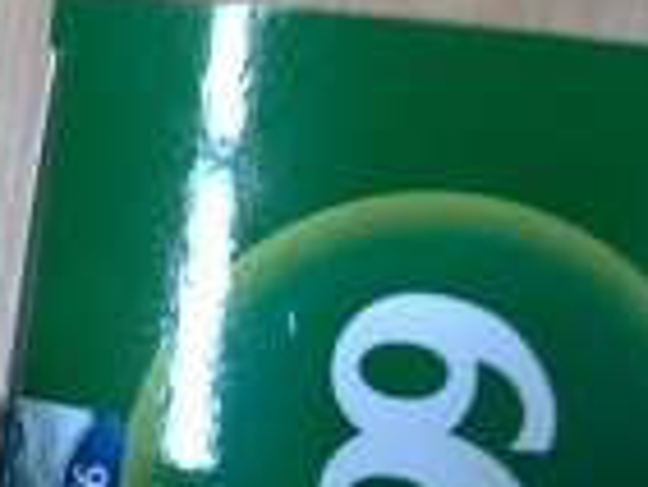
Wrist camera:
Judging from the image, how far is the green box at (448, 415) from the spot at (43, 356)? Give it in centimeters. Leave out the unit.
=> 3.6
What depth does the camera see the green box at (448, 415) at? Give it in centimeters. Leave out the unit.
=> 8.6
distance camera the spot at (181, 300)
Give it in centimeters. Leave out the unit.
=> 8.8
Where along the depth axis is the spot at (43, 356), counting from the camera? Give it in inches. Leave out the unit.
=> 3.5
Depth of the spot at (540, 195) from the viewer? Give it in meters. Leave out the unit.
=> 0.088
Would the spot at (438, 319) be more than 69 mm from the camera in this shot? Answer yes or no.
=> yes
